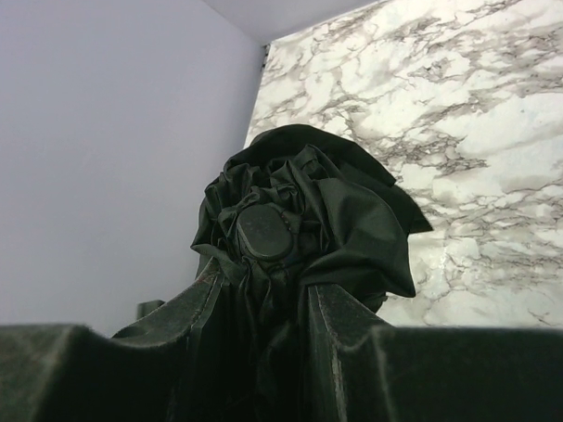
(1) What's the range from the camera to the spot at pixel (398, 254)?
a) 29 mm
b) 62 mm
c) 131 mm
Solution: c)
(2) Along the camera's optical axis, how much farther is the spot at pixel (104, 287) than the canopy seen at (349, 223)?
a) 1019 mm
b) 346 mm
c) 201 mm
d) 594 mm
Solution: d)
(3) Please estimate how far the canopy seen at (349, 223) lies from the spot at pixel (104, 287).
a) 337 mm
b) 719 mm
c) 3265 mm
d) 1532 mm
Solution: b)
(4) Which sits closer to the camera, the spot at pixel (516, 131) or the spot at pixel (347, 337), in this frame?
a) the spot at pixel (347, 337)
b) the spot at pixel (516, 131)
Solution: a)
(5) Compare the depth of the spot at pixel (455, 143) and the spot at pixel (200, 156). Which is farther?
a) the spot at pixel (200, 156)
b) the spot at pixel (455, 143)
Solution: a)
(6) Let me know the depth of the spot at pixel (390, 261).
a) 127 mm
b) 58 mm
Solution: a)
